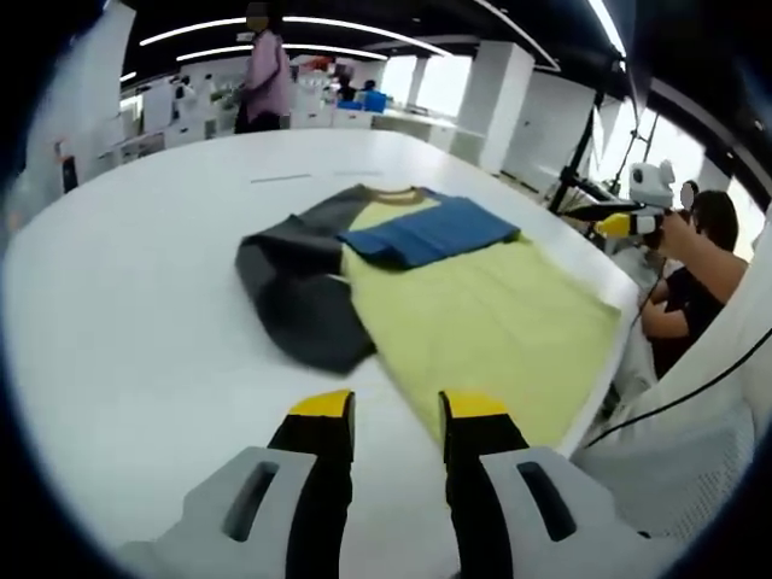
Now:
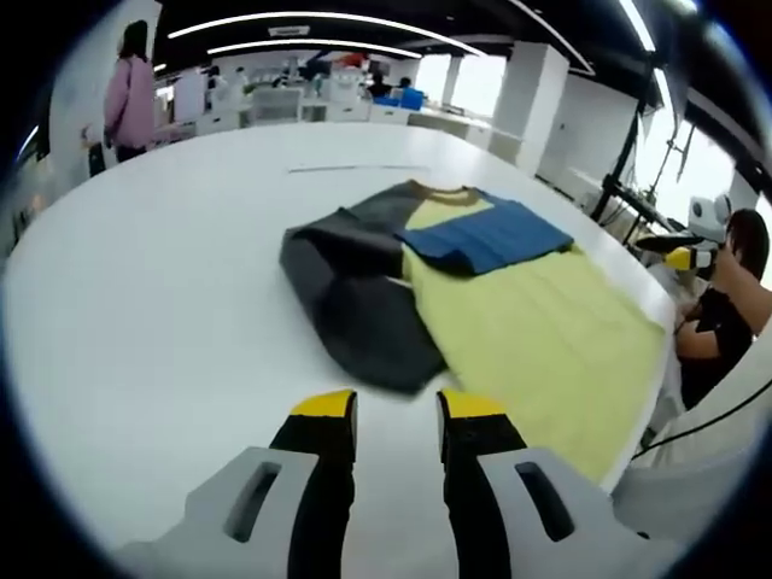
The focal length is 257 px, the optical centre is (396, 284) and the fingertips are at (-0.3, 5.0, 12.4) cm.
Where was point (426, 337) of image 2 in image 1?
[358, 325]
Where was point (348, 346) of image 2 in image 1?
[289, 335]
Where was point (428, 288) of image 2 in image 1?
[363, 282]
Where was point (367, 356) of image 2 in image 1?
[306, 342]
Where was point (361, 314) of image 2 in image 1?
[302, 307]
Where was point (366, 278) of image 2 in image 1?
[307, 276]
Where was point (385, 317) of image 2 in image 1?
[323, 309]
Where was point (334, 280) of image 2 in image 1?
[277, 280]
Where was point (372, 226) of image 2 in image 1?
[317, 229]
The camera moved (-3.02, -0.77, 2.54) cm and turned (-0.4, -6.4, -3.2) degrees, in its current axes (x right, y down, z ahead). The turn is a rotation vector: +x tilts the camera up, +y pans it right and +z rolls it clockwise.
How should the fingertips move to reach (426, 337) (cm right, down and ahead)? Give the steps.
Same point in image 1: (358, 325)
Lens distortion: small
Corrected for the turn = (358, 325) rotated by (0.4, 6.4, 3.2) degrees = (385, 321)
Disparity in x = 385 - 426 = -41 px
Pixels from centre = 385 - 396 = -11 px
Depth = (focal length * move right - pixels from centre * move ahead) / disparity = (257 * (-3.02) - (-11) * 2.54) / (-41) = (-776.14 - (-27.94)) / (-41) = -748.2 / (-41) = 18.2 cm
Right of the camera = (x - centre x) * depth / focal length = (426 - 396) * 18.2 / 257 = 2.1 cm
Down from the camera = (y - centre y) * depth / focal length = (337 - 284) * 18.2 / 257 = 3.8 cm
From the fingertips = (right, down, depth) - fingertips = (2.1, 3.8, 18.2) - (-0.3, 5.0, 12.4) = (2.4, -1.2, 5.8) cm
If I closed now, would that point be between the fingertips? no
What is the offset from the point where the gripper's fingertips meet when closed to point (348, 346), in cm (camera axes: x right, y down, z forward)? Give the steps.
Same point in image 1: (289, 335)
Lens distortion: too large to triangulate
Depth ≈ 15.5 cm
Right of the camera ≈ -3.0 cm
Down from the camera ≈ 3.9 cm
From the fingertips = (right, down, depth) - fingertips = (-3.0, 3.9, 15.5) - (-0.3, 5.0, 12.4) = (-2.7, -1.1, 3.1) cm
If I closed now, would that point be between the fingertips? no
